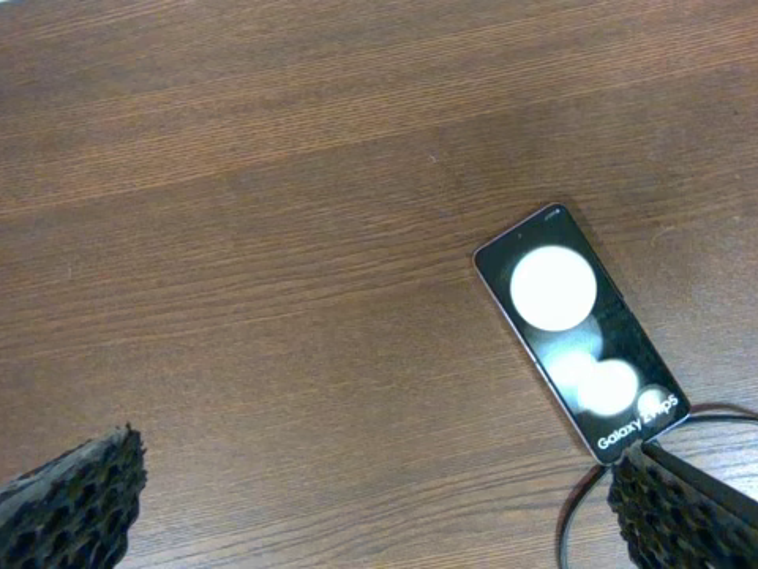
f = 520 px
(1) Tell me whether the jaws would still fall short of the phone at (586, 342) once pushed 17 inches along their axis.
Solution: no
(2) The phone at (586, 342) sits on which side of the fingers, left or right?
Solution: right
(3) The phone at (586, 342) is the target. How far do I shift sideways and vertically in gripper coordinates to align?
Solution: 5.1 inches to the right, 4.3 inches down
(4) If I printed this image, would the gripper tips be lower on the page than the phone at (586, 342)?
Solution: yes
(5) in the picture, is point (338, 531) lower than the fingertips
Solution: yes
